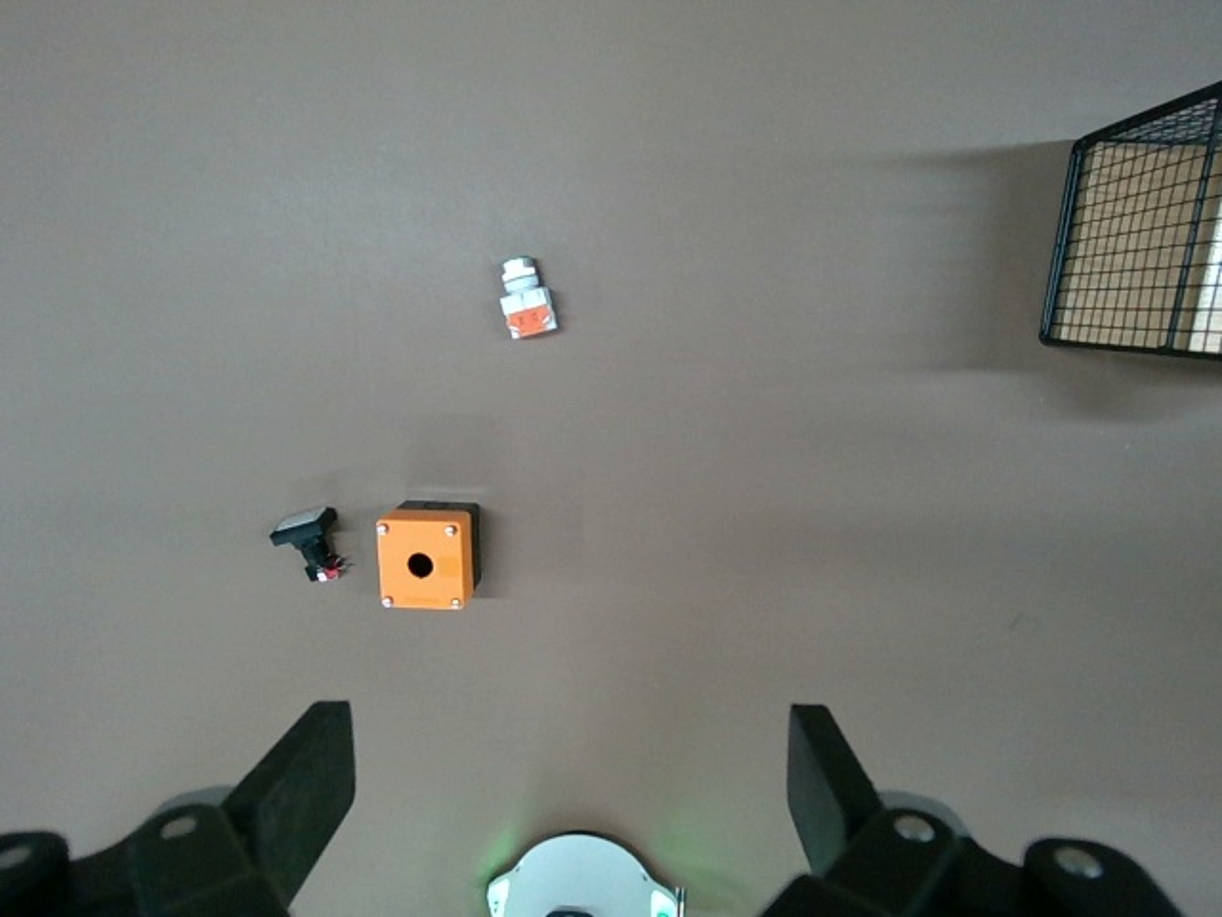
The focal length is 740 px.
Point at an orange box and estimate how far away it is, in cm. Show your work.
Position in the image: (426, 539)
Endpoints: (379, 557), (479, 554)
Size in pixels = sqrt((479 - 379)**2 + (557 - 554)**2) = 100 px
Physical size ~ 8.2 cm
Distance from the camera = focal length * physical size / size in pixels = 740 * 8.2 / 100 = 60.7 cm
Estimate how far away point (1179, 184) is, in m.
0.461
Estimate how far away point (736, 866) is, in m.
0.730
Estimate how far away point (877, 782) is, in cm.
70.1
